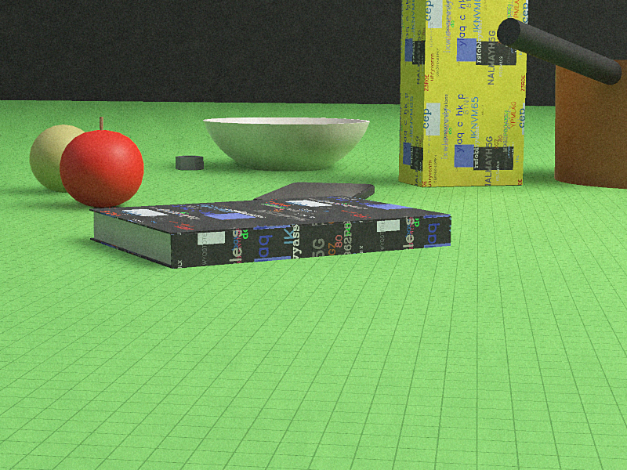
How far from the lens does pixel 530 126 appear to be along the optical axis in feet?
7.67

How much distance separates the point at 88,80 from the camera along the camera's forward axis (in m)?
4.03

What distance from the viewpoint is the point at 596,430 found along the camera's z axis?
1.133 feet

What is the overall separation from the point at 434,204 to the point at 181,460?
642mm

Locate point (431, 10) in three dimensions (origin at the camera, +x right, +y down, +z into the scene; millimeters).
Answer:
(104, -198, 1052)

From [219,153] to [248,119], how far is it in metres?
0.17

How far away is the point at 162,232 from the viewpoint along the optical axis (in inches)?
25.00

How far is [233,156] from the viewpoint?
48.95 inches

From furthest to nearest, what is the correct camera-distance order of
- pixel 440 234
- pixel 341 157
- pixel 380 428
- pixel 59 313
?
pixel 341 157 → pixel 440 234 → pixel 59 313 → pixel 380 428

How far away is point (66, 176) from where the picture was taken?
0.88m

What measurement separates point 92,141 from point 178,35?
3164 millimetres

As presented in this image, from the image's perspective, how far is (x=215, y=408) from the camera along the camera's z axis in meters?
0.36

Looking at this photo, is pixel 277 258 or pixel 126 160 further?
pixel 126 160

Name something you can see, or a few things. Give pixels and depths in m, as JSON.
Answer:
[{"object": "nut", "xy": [189, 163], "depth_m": 1.239}, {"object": "bowl", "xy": [286, 141], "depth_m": 1.194}]

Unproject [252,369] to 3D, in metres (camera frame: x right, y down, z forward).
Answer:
(-0.021, 0.046, 0.413)

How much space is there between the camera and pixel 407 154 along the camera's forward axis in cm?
110.2

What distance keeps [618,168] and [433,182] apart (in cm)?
16.7

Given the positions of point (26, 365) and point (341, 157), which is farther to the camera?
point (341, 157)
